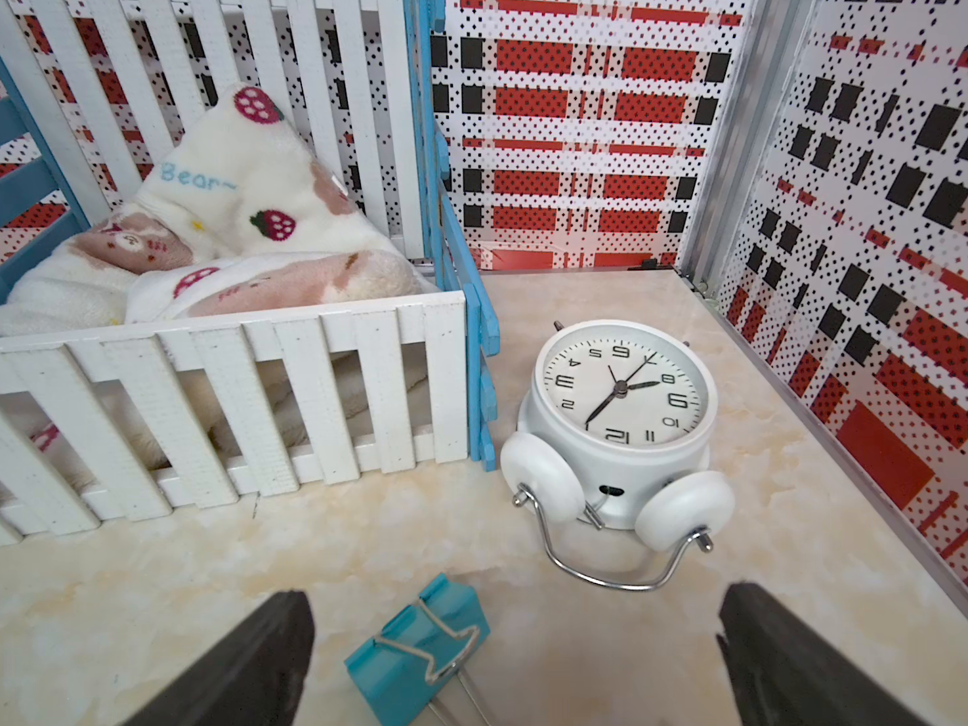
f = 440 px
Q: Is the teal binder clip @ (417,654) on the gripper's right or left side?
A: left
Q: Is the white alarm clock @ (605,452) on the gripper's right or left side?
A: right
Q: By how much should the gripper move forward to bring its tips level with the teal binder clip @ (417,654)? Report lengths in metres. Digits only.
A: 0.041
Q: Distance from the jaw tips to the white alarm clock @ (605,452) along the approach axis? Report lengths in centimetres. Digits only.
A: 11.3
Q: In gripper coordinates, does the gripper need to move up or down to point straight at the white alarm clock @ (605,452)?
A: down
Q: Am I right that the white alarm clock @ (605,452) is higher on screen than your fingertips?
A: yes
